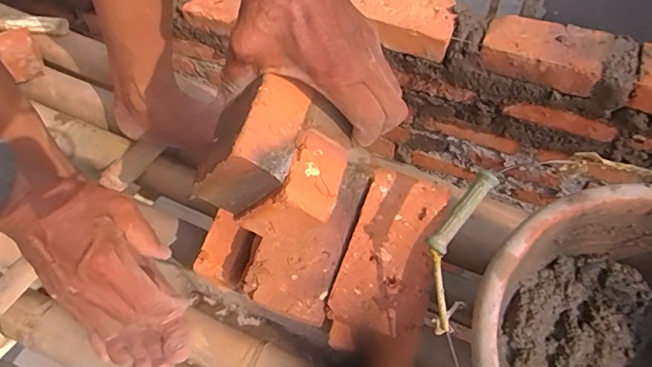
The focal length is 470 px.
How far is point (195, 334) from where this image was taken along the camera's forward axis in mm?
511

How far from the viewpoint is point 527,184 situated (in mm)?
771

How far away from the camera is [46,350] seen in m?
0.517

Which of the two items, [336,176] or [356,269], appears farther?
[356,269]

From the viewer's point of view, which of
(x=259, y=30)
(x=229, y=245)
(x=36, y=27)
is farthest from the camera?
(x=36, y=27)

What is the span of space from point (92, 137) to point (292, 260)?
411mm

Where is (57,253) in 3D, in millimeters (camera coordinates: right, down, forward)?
(-199, 52, 346)

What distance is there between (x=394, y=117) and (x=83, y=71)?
617 millimetres

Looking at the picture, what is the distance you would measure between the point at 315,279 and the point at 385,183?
118mm

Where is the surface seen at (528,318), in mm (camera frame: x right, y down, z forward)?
(177, 118, 409)

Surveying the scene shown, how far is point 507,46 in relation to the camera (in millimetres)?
595

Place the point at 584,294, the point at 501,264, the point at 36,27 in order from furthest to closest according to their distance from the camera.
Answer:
the point at 36,27 > the point at 584,294 > the point at 501,264

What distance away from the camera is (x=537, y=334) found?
1.334ft

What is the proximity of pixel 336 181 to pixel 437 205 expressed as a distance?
0.505ft

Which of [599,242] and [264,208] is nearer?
[264,208]

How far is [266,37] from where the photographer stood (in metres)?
0.319

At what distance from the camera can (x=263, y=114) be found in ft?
1.040

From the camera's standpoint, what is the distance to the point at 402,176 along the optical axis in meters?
0.471

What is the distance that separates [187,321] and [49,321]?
16.3 centimetres

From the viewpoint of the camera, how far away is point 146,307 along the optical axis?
36.3 centimetres

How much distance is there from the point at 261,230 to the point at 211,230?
164 millimetres

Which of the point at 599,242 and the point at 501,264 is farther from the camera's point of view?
the point at 599,242

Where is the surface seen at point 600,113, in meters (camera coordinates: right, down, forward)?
(0.352, -0.090, 0.599)
